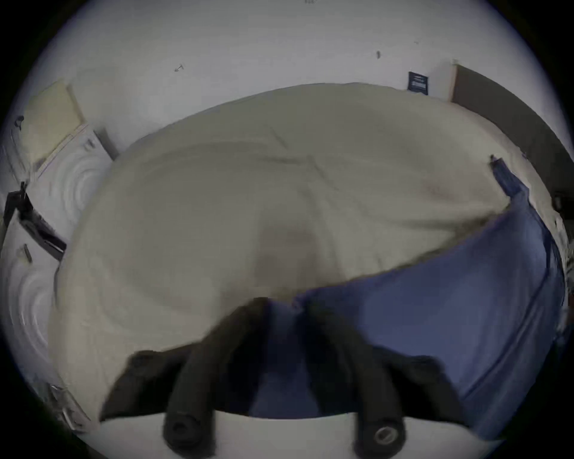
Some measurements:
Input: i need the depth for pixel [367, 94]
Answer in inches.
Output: 16.1 inches.
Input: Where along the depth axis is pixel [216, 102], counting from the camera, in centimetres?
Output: 64.0 centimetres.
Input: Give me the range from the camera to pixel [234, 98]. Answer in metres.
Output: 0.641 metres.
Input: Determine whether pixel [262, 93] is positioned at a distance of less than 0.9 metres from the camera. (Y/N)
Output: Y.
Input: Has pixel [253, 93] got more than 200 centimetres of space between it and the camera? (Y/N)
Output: N.
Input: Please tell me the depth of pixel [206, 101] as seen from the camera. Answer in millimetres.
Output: 625 millimetres.
